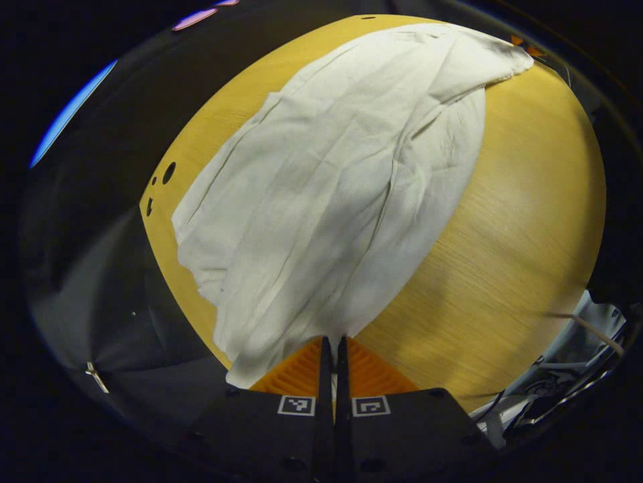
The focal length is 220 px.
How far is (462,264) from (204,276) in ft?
0.754

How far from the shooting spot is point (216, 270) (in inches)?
7.66

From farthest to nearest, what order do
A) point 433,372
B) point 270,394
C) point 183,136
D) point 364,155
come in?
point 183,136
point 364,155
point 433,372
point 270,394

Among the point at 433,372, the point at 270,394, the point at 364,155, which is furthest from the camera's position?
the point at 364,155

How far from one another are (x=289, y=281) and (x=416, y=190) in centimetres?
11.5

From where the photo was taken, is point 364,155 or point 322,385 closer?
point 322,385

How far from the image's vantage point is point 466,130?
0.377ft

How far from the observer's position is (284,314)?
0.147 metres

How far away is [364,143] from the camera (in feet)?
0.494

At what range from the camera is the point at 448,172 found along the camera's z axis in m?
0.119

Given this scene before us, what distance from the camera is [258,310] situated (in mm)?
160

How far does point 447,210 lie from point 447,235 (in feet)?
0.057

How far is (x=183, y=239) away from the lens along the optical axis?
0.233 metres

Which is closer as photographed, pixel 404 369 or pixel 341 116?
pixel 404 369

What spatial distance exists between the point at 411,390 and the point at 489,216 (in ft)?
0.407

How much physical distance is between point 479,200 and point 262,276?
6.77 inches

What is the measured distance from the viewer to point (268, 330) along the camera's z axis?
0.148m

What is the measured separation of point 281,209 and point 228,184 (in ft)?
0.312

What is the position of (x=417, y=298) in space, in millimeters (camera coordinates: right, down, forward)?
(59, 40, 119)

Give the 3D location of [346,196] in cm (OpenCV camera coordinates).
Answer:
(1.7, -3.5, 14.4)

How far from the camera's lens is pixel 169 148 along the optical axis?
380 mm

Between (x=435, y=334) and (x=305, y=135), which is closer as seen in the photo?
(x=435, y=334)

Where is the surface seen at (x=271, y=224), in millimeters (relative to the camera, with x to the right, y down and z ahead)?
(-41, -16, 171)
